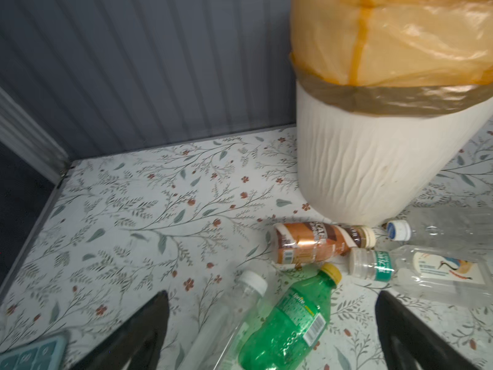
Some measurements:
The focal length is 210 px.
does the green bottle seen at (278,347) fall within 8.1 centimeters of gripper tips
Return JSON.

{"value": false}

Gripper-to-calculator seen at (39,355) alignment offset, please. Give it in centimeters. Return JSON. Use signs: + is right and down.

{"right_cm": -29, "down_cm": 21}

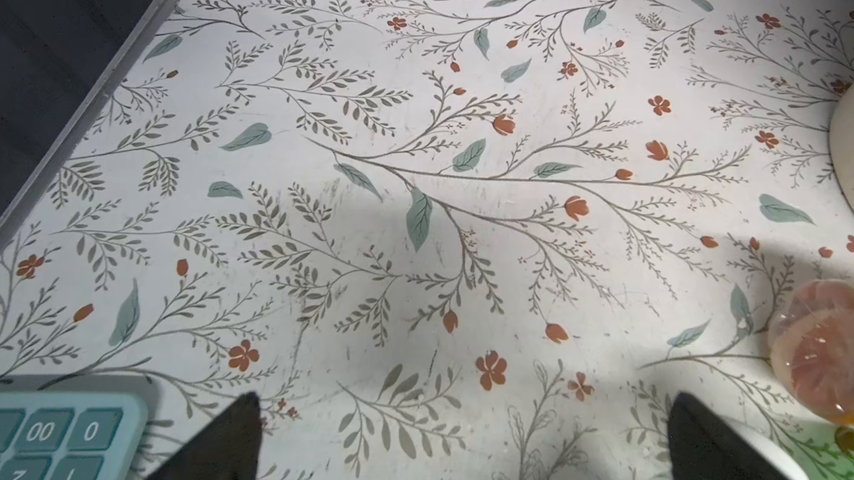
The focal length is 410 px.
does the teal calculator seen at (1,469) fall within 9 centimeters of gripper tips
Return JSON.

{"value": false}

